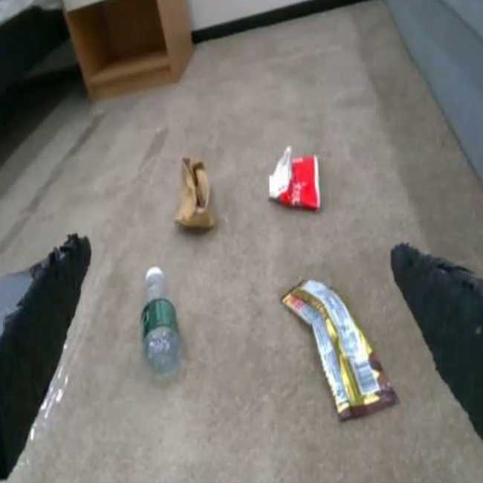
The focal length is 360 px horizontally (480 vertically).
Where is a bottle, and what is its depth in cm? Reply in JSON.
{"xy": [160, 332], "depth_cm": 53.4}
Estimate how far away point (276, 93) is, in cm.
114.3
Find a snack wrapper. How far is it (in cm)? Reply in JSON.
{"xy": [340, 349], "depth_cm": 48.7}
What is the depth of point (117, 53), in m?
1.725
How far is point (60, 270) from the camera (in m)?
0.102
